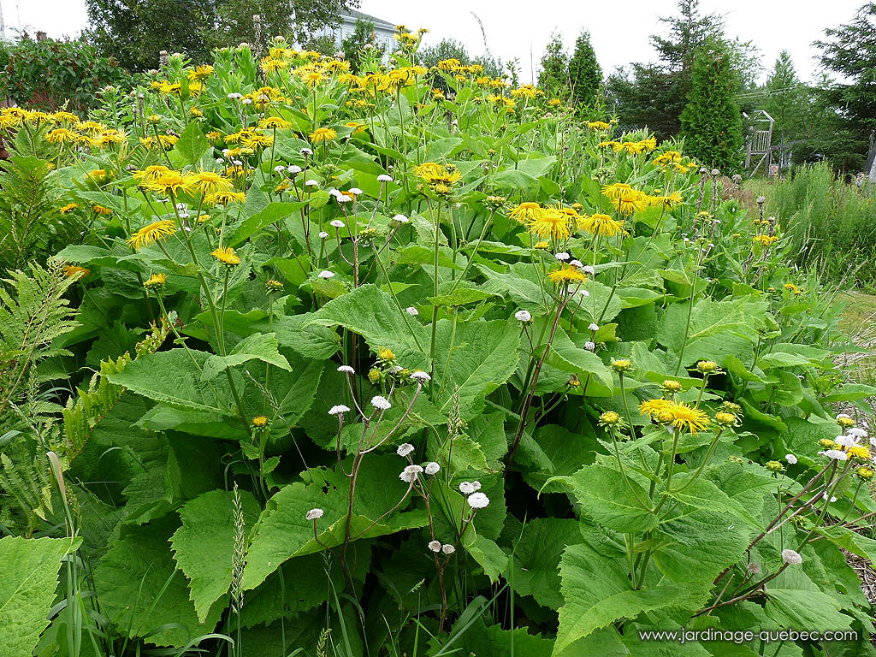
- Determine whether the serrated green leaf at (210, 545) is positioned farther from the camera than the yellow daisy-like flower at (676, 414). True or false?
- True
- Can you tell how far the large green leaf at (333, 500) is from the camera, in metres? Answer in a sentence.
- In this image, the depth of the large green leaf at (333, 500) is roughly 0.843 m.
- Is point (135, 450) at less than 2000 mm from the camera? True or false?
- True
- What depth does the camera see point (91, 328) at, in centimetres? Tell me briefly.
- The camera is separated from point (91, 328) by 110.2 cm.
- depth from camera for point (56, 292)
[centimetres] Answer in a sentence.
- Seen from the camera, point (56, 292) lies at a depth of 86.8 cm.
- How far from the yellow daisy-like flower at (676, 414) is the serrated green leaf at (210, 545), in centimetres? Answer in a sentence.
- The estimated distance from the yellow daisy-like flower at (676, 414) to the serrated green leaf at (210, 545) is 55.4 cm.
